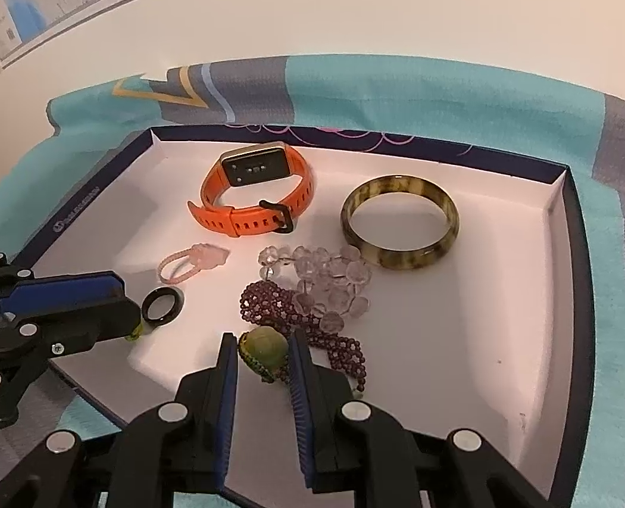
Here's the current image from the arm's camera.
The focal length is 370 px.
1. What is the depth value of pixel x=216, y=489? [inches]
2.6 inches from the camera.
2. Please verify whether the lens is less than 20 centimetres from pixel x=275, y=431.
yes
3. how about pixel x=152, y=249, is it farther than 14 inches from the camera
no
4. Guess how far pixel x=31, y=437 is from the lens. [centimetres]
It's about 12.9 centimetres away.
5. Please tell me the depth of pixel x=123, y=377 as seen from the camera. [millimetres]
Maybe 150 millimetres.
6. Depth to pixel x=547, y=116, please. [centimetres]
Looks like 20.7 centimetres.
